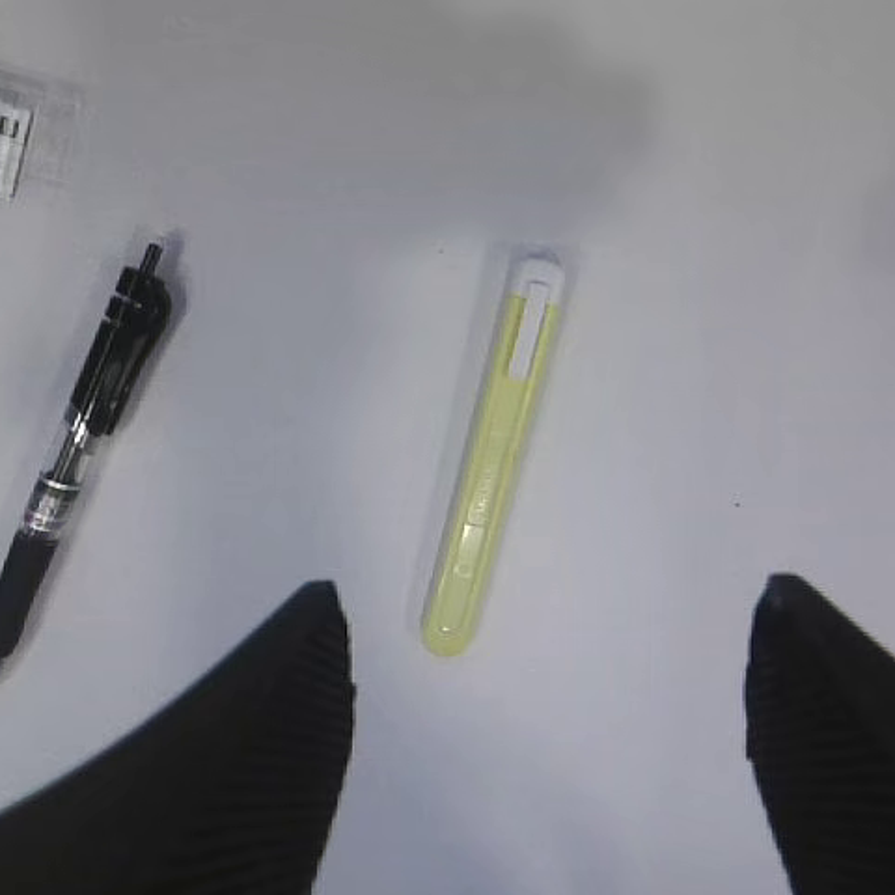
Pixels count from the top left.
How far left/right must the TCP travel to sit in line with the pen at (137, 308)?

Estimate: 11.4 cm to the left.

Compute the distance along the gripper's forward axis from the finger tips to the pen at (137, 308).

Approx. 15.6 cm.

